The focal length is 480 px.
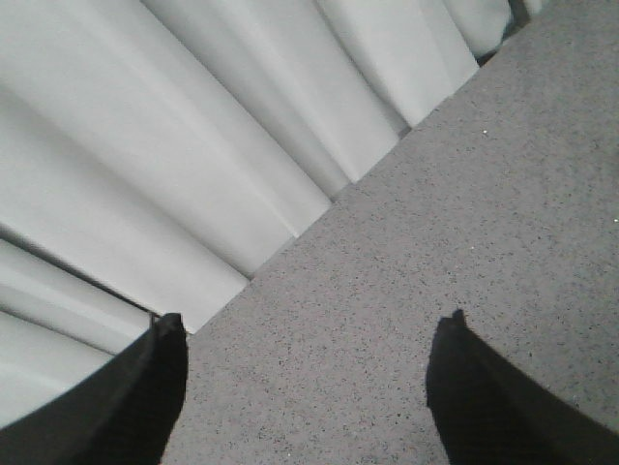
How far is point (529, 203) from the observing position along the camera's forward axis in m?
0.512

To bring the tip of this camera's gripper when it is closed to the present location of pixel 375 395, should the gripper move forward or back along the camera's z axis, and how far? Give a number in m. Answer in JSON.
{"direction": "forward", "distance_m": 0.358}

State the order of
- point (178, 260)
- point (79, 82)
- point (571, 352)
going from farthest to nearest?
point (178, 260) > point (79, 82) > point (571, 352)

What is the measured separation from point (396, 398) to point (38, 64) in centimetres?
45.8

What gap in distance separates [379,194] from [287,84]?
0.626 feet

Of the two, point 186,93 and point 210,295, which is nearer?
point 186,93

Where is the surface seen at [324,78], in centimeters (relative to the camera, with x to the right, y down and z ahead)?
(1.6, -15.3, 54.6)

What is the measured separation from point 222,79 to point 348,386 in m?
0.347

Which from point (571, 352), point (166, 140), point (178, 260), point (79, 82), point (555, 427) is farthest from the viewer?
point (178, 260)

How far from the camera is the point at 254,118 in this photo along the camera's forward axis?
549mm

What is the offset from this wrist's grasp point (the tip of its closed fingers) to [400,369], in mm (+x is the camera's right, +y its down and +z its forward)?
(91, 122, 360)

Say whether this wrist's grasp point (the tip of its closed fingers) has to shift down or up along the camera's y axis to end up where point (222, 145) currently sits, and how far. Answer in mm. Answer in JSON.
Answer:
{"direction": "up", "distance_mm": 104}

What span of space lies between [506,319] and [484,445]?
0.406 m

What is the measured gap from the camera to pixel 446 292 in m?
0.501

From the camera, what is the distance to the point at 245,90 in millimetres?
529

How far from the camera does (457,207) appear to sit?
0.552 meters

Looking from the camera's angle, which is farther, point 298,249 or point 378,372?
point 298,249

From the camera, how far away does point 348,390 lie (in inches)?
19.30

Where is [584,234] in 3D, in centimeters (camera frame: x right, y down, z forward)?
(26.5, 2.1, 46.6)

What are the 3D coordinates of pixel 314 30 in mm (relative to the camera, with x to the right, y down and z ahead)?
(5, -200, 526)

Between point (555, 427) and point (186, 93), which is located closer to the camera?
point (555, 427)

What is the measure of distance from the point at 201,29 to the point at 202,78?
0.049 m

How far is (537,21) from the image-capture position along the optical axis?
26.01 inches

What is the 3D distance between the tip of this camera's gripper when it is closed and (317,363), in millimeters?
429

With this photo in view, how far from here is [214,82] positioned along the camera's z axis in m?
0.490

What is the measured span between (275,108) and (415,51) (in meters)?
0.189

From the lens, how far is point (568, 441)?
68 mm
